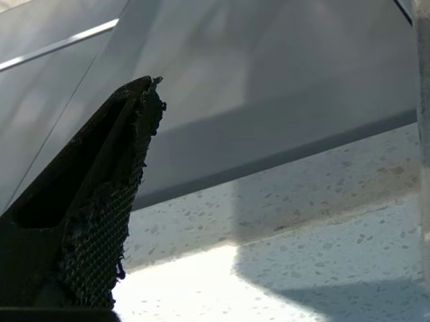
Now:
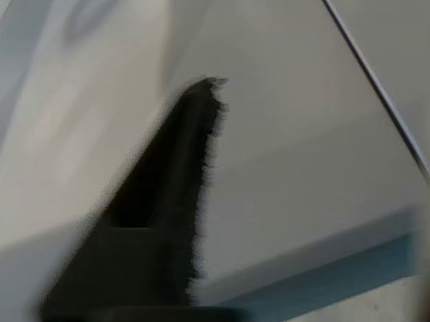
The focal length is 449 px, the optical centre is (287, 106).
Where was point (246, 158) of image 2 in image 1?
[320, 77]
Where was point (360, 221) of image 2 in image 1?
[404, 105]
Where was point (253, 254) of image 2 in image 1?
[324, 128]
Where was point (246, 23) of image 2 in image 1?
[320, 0]
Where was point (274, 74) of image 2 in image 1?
[341, 29]
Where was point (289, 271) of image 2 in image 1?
[350, 135]
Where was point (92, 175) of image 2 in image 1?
[201, 96]
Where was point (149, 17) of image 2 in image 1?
[241, 2]
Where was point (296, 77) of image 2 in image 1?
[359, 29]
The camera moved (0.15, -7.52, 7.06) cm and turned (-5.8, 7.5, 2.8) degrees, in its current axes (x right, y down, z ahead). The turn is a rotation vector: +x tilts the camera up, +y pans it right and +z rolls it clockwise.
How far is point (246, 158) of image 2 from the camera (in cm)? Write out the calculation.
In image 1: (320, 77)
Lens distortion: small
With the camera's turn undone = (320, 77) rotated by (5.8, -7.5, -2.8) degrees = (259, 31)
Shift in y = 31 − 158 = -127 px
Pixels from centre = 31 − 106 = -75 px
Depth = (focal length × move down − pixels from centre × move ahead) ÷ shift = (449 × (-7.52) − (-75) × 7.06) ÷ (-127) = (-3376.48 − (-529.5)) ÷ (-127) = -2846.98 ÷ (-127) = 22.4 cm
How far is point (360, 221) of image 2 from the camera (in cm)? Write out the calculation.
In image 1: (404, 105)
Lens distortion: small
With the camera's turn undone = (404, 105) rotated by (5.8, -7.5, -2.8) degrees = (342, 56)
Shift in y = 56 − 221 = -165 px
Pixels from centre = 56 − 106 = -50 px
Depth = (focal length × move down − pixels from centre × move ahead) ÷ shift = (449 × (-7.52) − (-50) × 7.06) ÷ (-165) = (-3376.48 − (-353)) ÷ (-165) = -3023.48 ÷ (-165) = 18.3 cm
